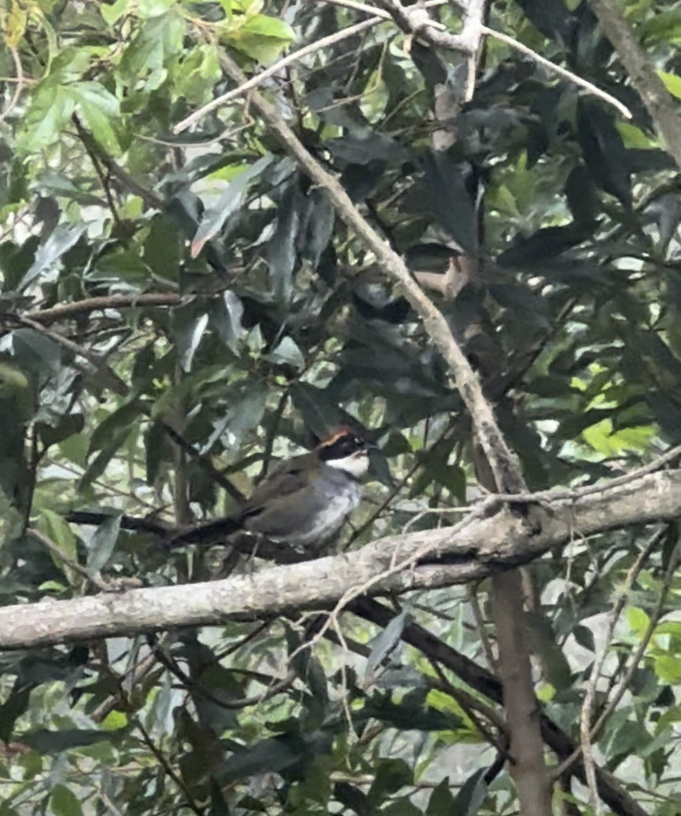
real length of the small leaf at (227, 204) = 9 cm
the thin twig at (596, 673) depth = 130 cm
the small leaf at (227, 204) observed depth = 138 cm
